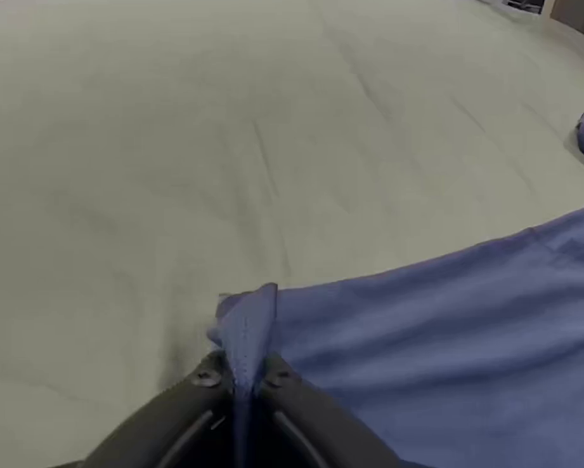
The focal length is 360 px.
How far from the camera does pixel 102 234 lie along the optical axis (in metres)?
0.175

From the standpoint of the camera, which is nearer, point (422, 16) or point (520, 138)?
point (520, 138)

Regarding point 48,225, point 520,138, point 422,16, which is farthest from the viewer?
point 422,16

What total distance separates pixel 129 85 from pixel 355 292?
0.253 metres

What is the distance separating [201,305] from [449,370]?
121 mm

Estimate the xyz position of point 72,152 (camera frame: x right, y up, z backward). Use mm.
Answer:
(-150, 54, -212)

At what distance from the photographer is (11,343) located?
5.03 inches

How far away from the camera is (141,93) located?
0.265 meters

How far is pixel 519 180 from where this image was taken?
0.254 m

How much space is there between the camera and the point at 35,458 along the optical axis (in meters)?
0.101

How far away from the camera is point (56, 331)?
13.7cm

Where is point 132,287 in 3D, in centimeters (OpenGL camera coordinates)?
(-7.4, -2.7, -15.8)

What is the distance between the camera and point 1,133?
216 millimetres

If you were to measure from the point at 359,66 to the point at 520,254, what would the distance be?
0.787 ft

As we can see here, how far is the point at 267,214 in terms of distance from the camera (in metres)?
0.199

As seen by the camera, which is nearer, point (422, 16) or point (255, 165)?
point (255, 165)

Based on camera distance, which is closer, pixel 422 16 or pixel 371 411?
pixel 371 411

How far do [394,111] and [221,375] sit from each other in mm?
261

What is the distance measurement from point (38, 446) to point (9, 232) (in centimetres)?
12.3

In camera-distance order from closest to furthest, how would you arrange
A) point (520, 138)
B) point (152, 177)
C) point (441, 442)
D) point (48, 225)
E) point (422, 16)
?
1. point (441, 442)
2. point (48, 225)
3. point (152, 177)
4. point (520, 138)
5. point (422, 16)

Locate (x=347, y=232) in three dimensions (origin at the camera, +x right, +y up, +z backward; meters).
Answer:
(0.030, 0.000, -0.197)

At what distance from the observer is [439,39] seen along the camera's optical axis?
0.450m

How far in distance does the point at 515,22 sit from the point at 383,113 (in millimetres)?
734
